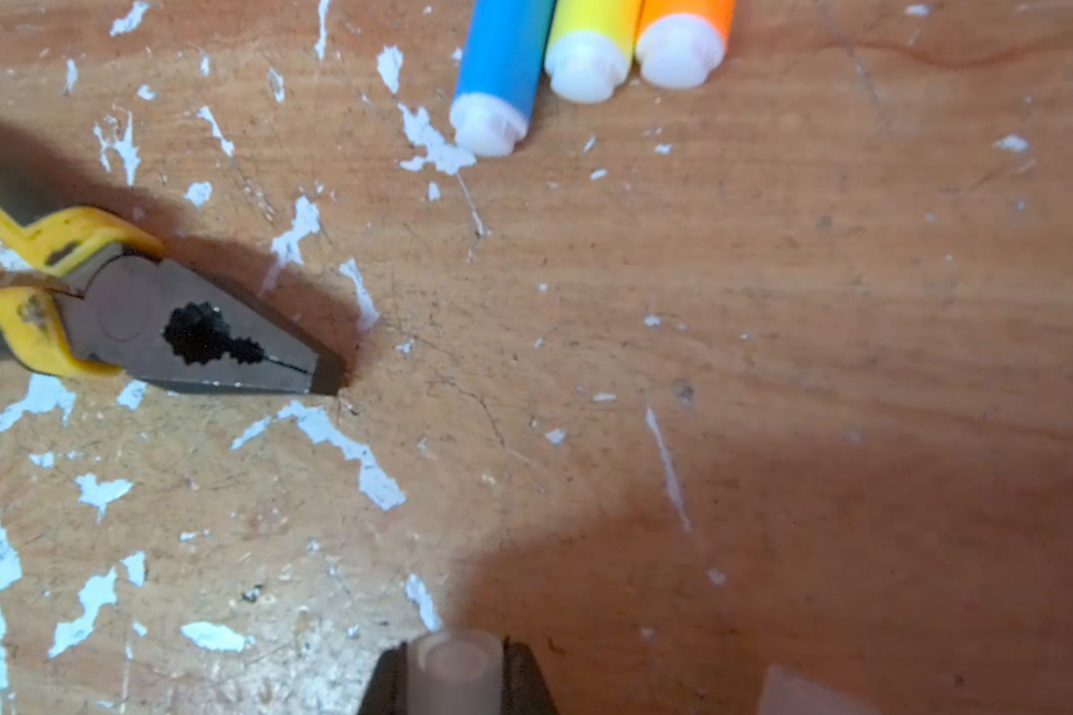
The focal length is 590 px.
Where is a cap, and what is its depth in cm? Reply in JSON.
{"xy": [678, 47], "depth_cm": 10.2}
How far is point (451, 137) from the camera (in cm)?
12.2
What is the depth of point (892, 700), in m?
0.093
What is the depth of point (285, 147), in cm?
13.1
